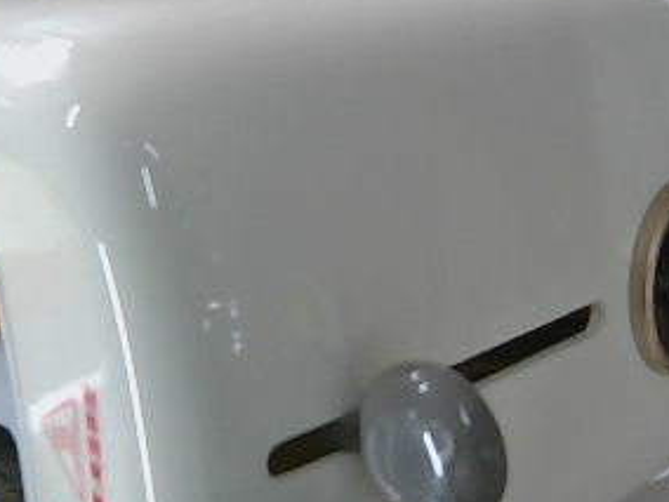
(1) Give the depth of the surface at (x=486, y=55) relative to the camera. Answer in centimetres. Round it. Format: JSON
Solution: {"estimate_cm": 19}
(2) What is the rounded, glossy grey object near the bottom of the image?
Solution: It is a knob attached to a lever.
(3) how much further back is the surface at (x=507, y=55) compared to the lever knob at (x=434, y=446)
Answer in centimetres. Round it. Format: JSON
Solution: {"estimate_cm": 4}
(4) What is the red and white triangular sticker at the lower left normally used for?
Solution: Such a sticker is normally used to warn people of a hazard.
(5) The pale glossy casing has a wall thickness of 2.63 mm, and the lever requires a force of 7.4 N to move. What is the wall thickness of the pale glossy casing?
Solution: The wall thickness of the casing is 2.63 mm.
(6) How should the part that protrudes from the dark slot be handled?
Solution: It should be gripped gently and moved only along the direction of the slot, without being forced sideways.
(7) From this vantage point, how far off is the surface at (x=217, y=15)? Answer in centimetres. Round it. Format: JSON
Solution: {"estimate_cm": 18}
(8) The surface at (x=253, y=314): more than 7 cm from the lens or not? Format: JSON
Solution: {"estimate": true}
